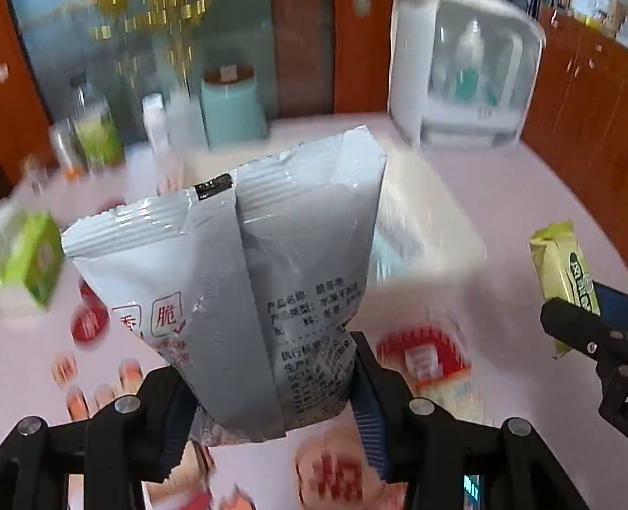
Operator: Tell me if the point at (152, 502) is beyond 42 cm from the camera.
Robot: no
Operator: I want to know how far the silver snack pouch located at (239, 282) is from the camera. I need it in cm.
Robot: approximately 7.7 cm
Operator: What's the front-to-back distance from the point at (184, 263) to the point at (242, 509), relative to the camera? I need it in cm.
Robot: approximately 16.5 cm
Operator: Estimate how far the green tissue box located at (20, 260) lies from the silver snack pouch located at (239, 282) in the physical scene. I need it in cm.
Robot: approximately 43.7 cm
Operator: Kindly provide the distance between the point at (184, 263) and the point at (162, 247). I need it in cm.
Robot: approximately 0.7 cm
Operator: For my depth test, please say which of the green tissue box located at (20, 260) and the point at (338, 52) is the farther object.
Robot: the point at (338, 52)
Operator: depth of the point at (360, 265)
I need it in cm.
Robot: approximately 8.6 cm
